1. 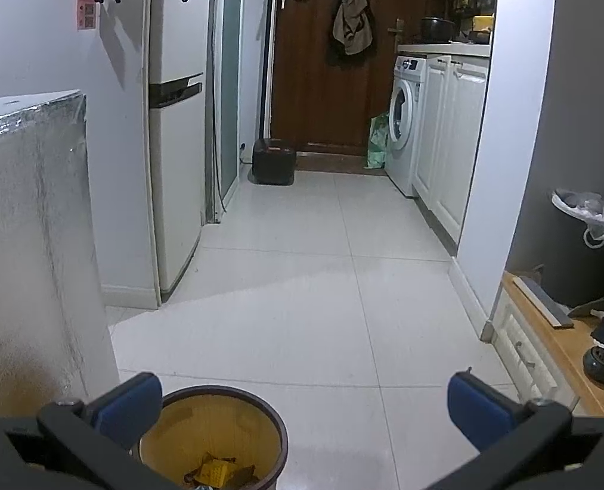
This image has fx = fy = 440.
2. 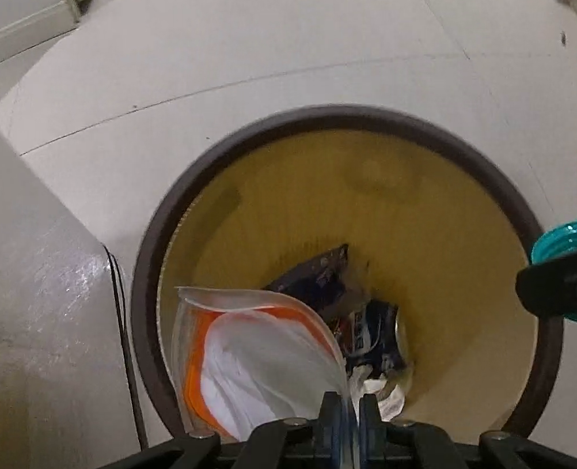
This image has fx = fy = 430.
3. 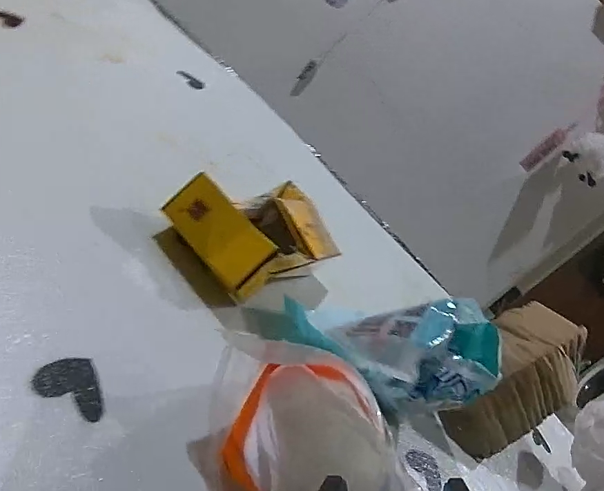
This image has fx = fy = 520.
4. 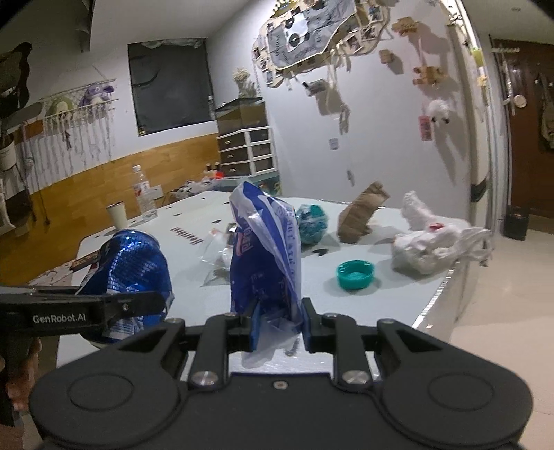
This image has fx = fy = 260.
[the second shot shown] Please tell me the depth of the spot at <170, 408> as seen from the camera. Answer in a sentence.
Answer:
Its depth is about 20 cm.
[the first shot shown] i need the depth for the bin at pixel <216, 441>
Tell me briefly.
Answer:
About 78 cm.
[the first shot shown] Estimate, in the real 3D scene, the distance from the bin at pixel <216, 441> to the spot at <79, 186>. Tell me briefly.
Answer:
Straight line: 52 cm.
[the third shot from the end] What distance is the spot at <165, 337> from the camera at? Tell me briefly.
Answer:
Roughly 23 cm from the viewpoint.
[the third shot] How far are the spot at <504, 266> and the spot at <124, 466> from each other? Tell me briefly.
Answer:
About 92 cm apart.
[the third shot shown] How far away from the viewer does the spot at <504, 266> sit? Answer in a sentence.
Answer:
That's 95 cm.
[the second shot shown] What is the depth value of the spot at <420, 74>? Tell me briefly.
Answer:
Looks like 64 cm.
